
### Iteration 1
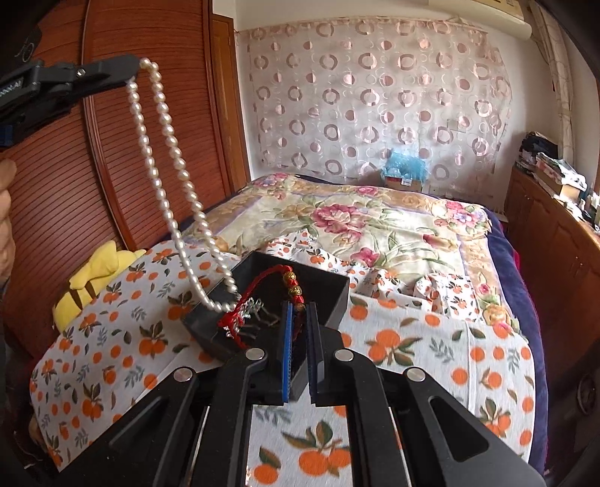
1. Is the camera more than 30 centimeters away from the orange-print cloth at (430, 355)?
no

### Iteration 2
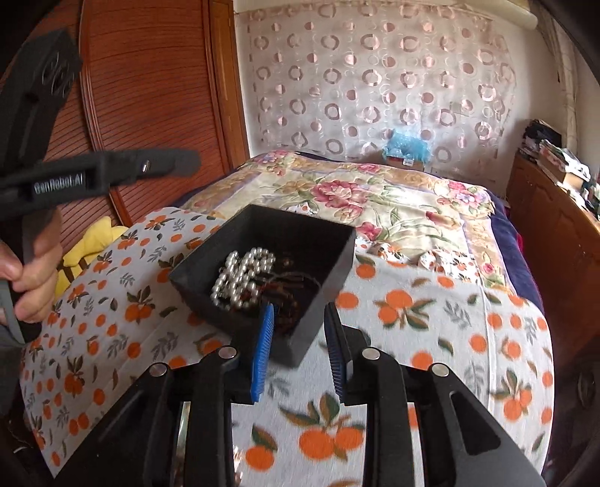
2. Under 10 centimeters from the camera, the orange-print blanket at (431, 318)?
no
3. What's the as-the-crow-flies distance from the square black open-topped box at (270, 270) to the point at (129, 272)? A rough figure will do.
around 22 centimeters
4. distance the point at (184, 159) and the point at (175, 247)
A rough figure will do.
around 22 centimeters

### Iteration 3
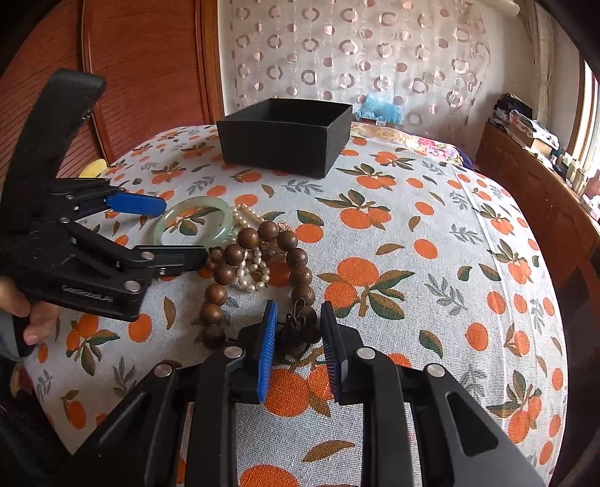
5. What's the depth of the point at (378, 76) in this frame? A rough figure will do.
around 141 centimeters
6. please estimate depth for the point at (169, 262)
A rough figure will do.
around 12 centimeters
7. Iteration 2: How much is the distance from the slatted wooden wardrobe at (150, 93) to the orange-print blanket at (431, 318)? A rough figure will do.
around 115 centimeters
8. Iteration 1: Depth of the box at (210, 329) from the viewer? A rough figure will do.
around 24 centimeters
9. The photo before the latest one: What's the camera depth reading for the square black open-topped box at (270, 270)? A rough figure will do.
around 24 centimeters
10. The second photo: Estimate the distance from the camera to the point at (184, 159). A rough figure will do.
around 12 centimeters
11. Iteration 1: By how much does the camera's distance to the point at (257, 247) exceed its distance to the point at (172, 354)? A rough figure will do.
around 65 centimeters
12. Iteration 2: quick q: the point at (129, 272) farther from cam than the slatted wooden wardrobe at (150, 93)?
no
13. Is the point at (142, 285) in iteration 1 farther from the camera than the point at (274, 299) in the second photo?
yes
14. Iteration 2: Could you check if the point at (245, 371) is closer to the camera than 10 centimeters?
yes
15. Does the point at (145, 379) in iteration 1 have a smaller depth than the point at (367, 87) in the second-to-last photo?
yes
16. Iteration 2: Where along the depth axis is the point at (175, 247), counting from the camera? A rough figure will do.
around 30 centimeters
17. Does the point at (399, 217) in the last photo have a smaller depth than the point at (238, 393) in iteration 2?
no
